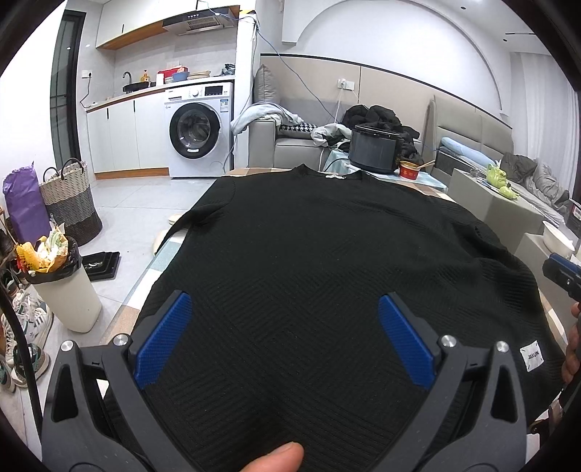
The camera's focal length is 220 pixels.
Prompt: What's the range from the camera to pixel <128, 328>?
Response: 19.6 cm

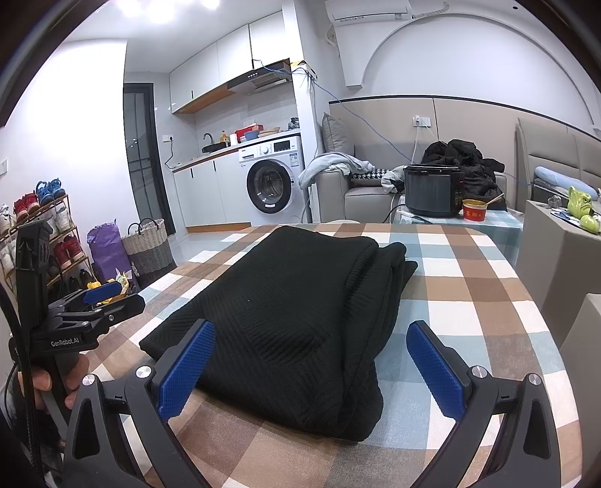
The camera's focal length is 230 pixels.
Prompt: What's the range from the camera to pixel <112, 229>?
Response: 122.3 cm

